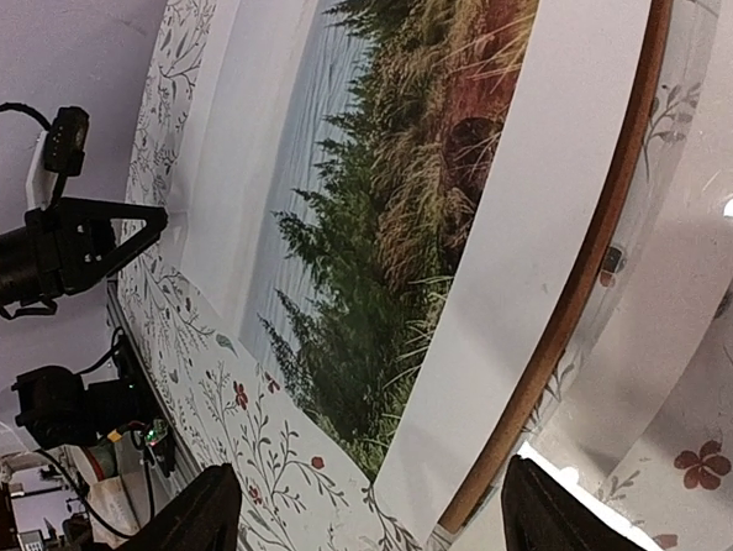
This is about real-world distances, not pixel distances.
(1) How far is it from the point at 112,377 over to the point at 346,525?
Solution: 52.4 cm.
(2) dist the point at 494,163 to the point at 363,271?
Solution: 7.1 cm.
(3) In terms of depth, which comes first from the camera: the point at 476,231 or the point at 363,271?
Solution: The point at 476,231.
(4) The point at 112,377 is how far from the camera?
Solution: 55.6 cm.
(5) Find the depth of the point at 241,121.
Solution: 23.8 cm.
(6) Which has the larger depth value, the point at 346,525 or the point at 494,163?
Solution: The point at 346,525.
(7) How far into the scene is the point at 555,147, counting from the camera?
Solution: 11.1 cm.
